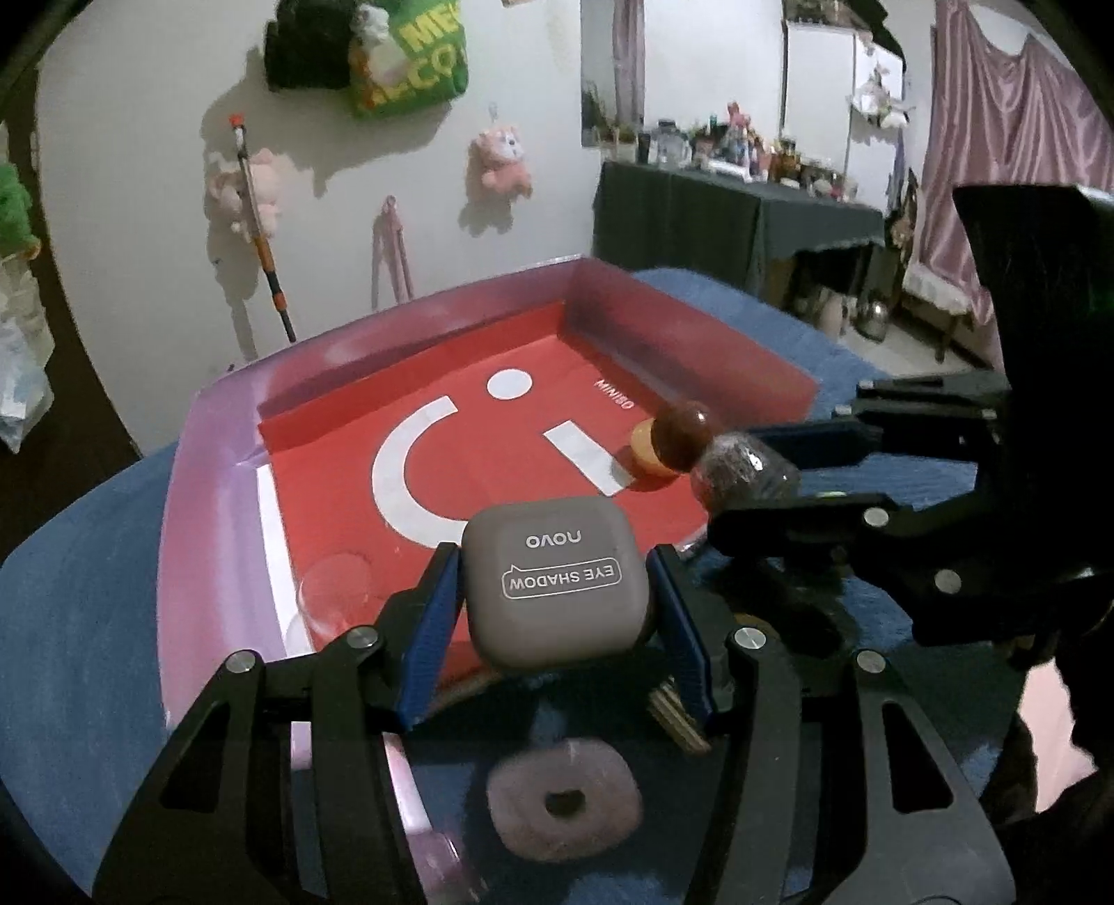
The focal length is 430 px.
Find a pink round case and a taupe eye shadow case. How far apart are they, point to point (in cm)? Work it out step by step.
Pink round case: at (565, 800), depth ≈ 10.4 cm
Taupe eye shadow case: at (558, 582), depth ≈ 10.2 cm
Gap in the image plane ≈ 8.2 cm
Depth gap = 10.4 − 10.2 = 0.2 cm
Distance = √(gap in the image plane² + depth gap²) = √(8.2² + 0.2²) = 8.2 cm
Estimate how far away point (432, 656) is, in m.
0.083
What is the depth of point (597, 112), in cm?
118.0
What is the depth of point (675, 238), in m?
1.206
